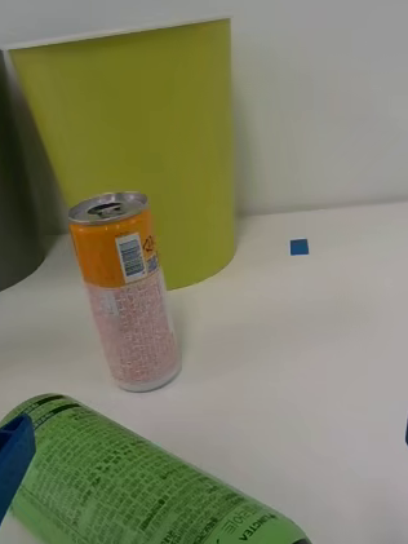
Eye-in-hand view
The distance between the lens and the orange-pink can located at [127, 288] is 32.0 cm.
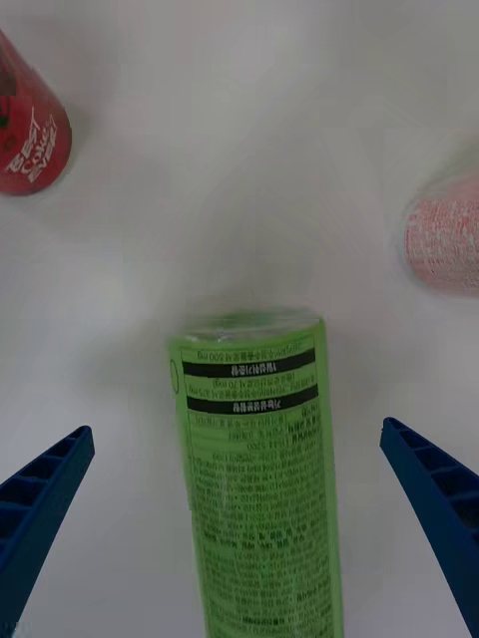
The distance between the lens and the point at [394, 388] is 20.4 cm.
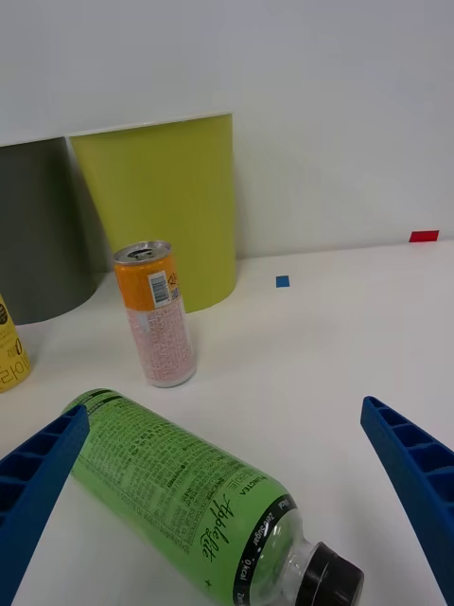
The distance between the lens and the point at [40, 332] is 49.1 cm.
